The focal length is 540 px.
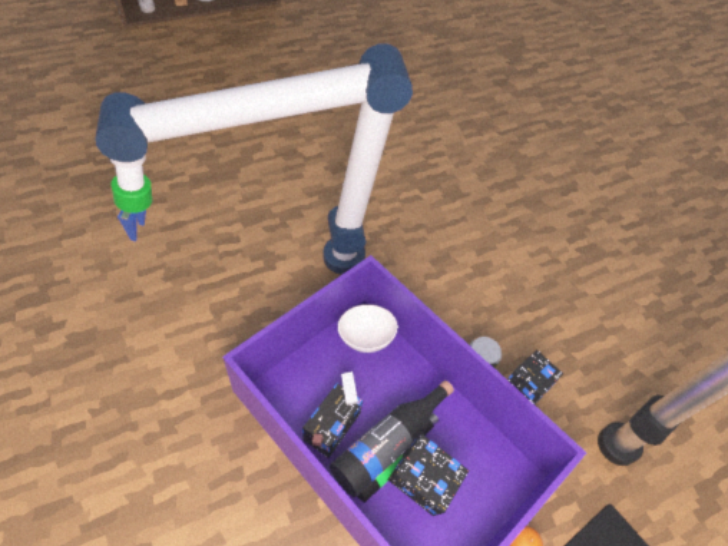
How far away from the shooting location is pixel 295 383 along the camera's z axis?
1.209 m

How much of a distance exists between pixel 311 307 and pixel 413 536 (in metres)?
0.506

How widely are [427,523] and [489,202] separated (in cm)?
92.4

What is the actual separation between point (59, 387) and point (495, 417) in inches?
37.49

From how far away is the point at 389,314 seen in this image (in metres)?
1.244

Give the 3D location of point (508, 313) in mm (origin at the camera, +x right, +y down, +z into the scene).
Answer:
(370, 104, 1372)

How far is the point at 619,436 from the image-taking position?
1.131 m

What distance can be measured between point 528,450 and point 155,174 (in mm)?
1231

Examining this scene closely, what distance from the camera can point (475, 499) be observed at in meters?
1.093

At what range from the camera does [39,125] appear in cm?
162.4

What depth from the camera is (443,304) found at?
1.370 m

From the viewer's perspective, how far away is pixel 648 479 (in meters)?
1.150

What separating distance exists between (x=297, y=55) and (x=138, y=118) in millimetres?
1123

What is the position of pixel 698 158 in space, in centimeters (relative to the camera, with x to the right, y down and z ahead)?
(112.2, -38.4, 179.8)

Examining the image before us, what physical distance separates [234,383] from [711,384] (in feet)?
2.889

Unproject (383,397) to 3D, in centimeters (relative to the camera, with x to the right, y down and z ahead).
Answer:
(4.4, 28.3, 120.6)

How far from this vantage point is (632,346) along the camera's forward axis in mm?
1345

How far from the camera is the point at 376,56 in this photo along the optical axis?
3.182 ft
